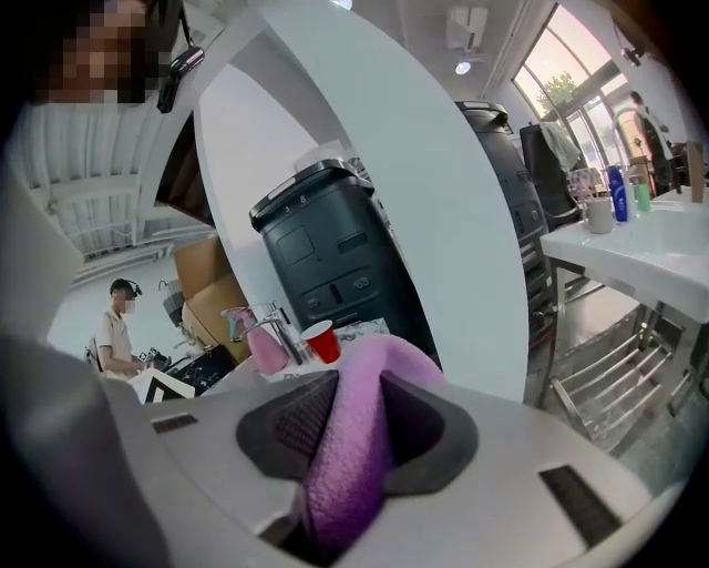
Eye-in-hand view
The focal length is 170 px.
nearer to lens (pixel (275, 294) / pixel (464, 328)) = pixel (464, 328)
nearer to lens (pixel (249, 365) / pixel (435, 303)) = pixel (435, 303)
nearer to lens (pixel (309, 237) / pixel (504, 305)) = pixel (504, 305)
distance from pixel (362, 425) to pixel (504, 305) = 331 mm
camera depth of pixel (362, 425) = 84 mm
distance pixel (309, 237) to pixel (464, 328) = 591 mm
